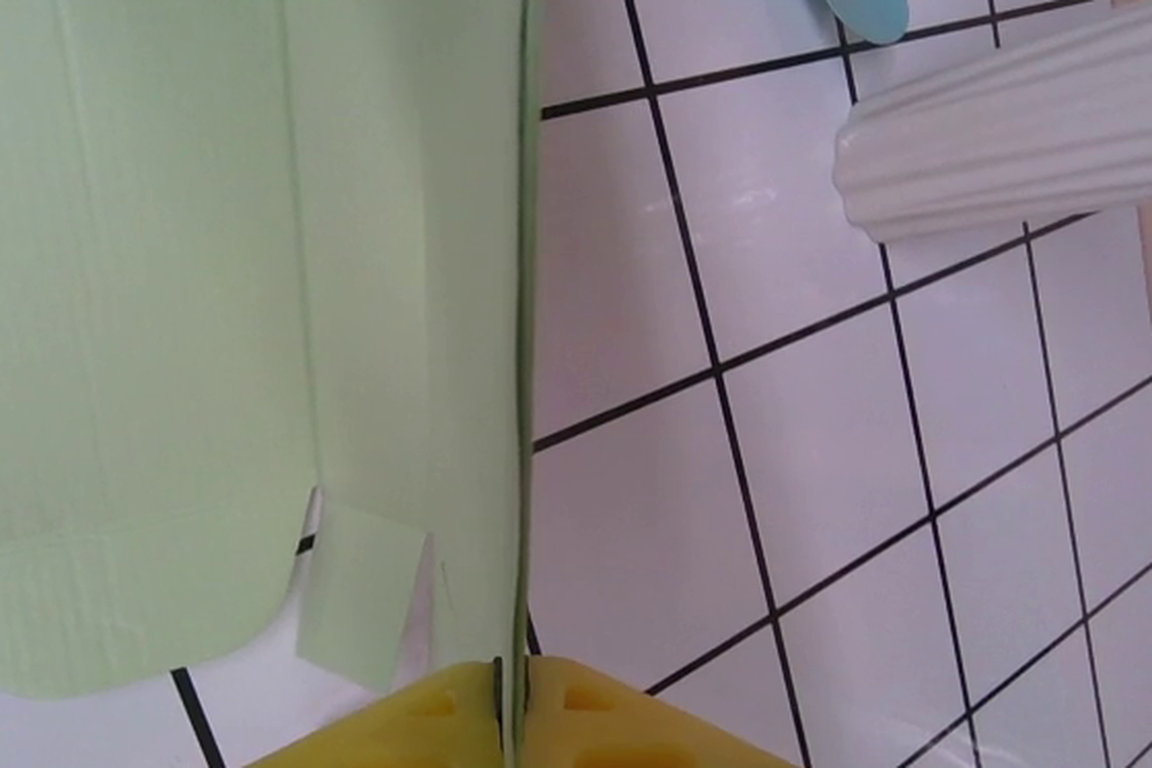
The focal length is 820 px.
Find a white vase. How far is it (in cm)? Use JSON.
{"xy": [1035, 128], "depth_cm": 24.9}
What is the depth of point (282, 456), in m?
0.22
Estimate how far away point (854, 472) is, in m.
0.33
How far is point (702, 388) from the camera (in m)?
0.29
